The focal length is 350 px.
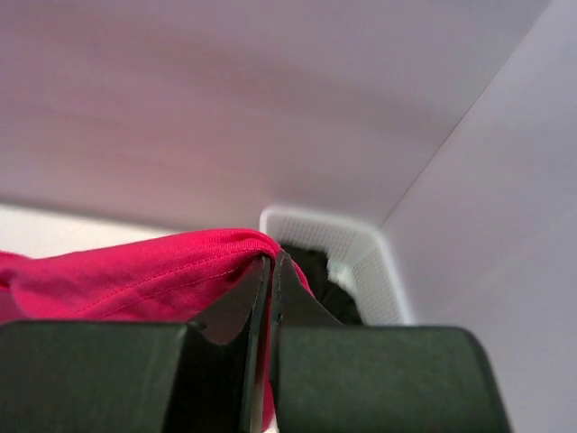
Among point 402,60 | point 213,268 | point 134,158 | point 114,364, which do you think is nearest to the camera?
point 114,364

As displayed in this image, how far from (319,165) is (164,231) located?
1.101 ft

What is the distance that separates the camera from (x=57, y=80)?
1.592ft

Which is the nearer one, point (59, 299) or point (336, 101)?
point (59, 299)

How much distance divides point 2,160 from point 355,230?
63.8cm

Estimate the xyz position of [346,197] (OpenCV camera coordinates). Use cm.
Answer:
(11.2, -4.8, 68.7)

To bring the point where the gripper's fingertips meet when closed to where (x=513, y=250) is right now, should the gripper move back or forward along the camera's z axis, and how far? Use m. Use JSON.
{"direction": "forward", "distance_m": 0.301}

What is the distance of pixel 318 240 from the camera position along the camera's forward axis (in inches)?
29.07

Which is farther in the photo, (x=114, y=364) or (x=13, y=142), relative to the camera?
(x=13, y=142)

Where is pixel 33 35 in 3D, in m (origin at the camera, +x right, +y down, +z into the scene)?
(-0.324, -0.237, 0.444)

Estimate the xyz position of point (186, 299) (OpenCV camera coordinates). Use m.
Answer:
(-0.043, 0.032, 0.148)

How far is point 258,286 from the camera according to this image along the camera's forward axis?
10.3 cm

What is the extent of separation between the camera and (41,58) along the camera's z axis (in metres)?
0.464

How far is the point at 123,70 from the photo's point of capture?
0.484 meters

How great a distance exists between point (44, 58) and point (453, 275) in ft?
2.148

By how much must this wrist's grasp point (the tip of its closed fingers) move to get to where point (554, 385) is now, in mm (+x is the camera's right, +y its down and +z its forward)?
(294, 161, 229)

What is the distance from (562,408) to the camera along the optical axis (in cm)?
36.9

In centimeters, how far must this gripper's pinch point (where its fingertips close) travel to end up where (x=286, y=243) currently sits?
57.5

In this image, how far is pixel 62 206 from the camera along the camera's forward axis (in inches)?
25.39

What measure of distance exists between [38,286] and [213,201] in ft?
1.702

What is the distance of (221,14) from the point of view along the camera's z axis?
0.445 m

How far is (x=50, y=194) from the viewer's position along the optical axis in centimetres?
62.4

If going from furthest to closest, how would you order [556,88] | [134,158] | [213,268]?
[134,158], [556,88], [213,268]

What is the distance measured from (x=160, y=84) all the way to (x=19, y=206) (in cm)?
37.4

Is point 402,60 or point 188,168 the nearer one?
point 402,60

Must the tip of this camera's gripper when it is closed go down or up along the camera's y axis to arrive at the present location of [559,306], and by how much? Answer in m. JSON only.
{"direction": "down", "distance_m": 0.077}

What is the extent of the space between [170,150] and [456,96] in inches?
18.35
